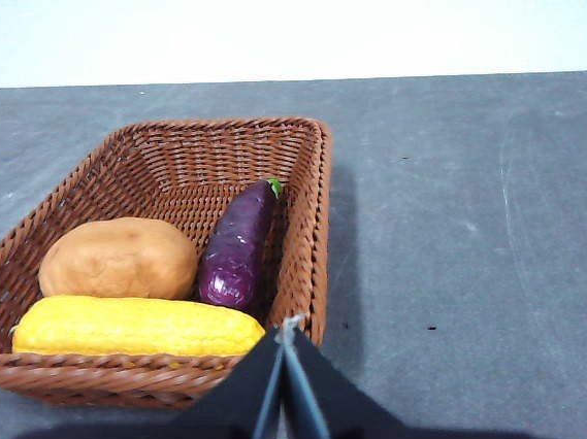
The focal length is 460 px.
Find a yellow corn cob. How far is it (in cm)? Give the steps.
Pixel: (137, 326)
Edge pixels: (17, 324), (261, 327)
Span in the image = √((261 - 17)² + (327 - 324)²) = 244 px
Actual span ≈ 12.2 cm
Distance from the camera = focal length · actual span / span in the image = 460 · 12.2 / 244 = 23.0 cm
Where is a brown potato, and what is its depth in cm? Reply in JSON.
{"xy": [118, 258], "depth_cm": 25.2}
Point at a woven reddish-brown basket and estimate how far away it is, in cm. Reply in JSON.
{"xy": [157, 156], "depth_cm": 41.9}
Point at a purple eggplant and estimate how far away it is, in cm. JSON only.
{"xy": [237, 247], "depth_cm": 27.4}
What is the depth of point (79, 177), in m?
0.343
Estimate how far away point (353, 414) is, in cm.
8.2
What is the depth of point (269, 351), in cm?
10.8
